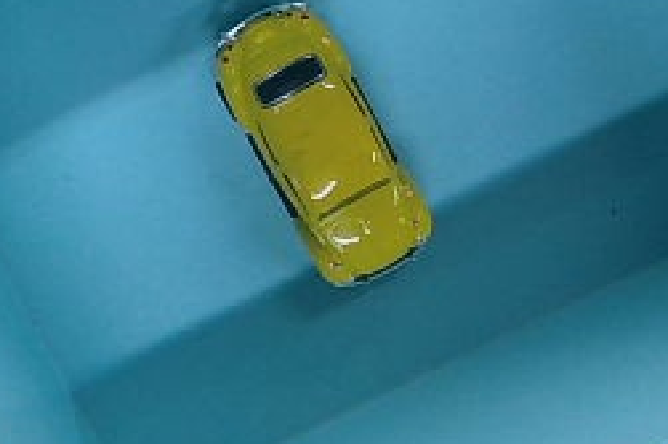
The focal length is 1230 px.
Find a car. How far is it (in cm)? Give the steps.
Location: (291, 91)
Edge pixels: (250, 16), (391, 266)
Apparent size = √((391 − 250)² + (266 − 16)²) = 287 px
True size ≈ 10.8 cm
Depth = focal length × true size / apparent size = 1230 × 10.8 / 287 = 46.3 cm
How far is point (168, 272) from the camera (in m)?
0.496
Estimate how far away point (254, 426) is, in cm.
51.2
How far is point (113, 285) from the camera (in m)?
0.496
